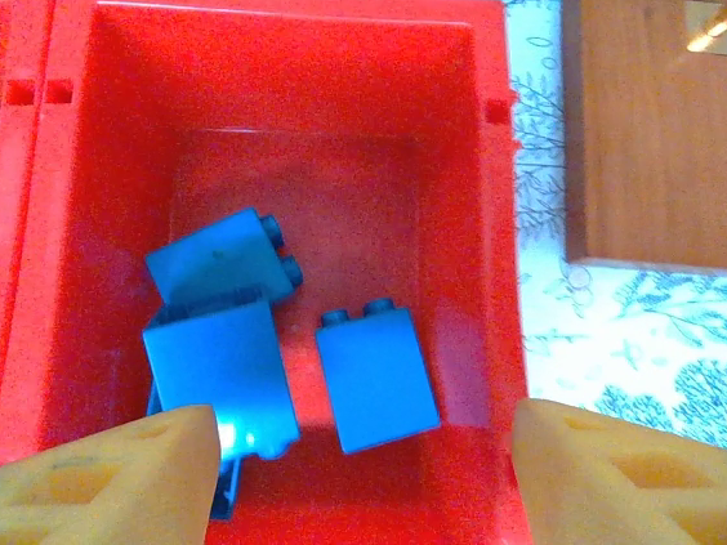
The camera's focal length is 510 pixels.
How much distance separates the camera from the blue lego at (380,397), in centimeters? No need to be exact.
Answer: 16 cm
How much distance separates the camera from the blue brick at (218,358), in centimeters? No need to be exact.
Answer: 13 cm
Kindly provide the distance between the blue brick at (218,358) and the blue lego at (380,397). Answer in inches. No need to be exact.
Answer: 2 in
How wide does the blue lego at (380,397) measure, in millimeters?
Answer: 31 mm
